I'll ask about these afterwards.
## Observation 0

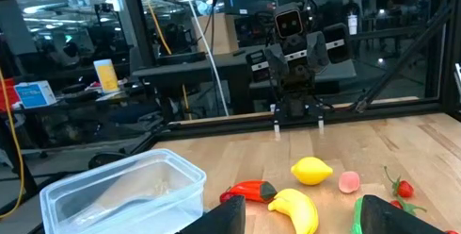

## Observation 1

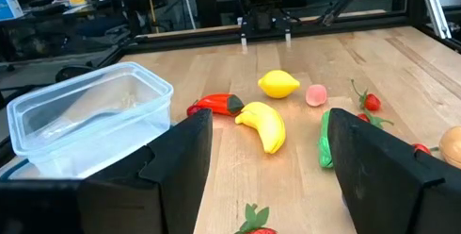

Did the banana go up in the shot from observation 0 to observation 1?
yes
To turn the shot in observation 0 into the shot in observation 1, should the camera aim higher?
no
